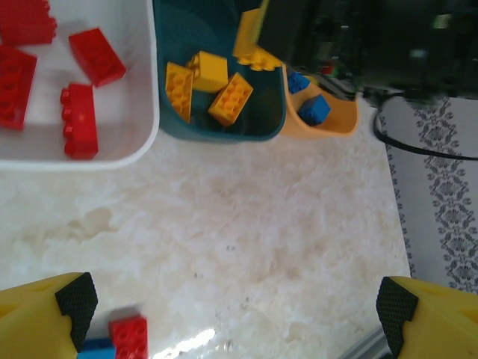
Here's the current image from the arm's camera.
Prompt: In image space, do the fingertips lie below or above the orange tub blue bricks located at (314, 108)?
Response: Below.

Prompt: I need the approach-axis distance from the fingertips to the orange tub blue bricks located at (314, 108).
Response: 38.6 centimetres.

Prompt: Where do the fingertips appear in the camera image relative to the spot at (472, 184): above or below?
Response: Below.

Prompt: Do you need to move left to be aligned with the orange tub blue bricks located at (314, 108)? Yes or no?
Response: No.

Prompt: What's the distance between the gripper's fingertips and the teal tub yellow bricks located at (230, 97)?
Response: 31.0 centimetres.

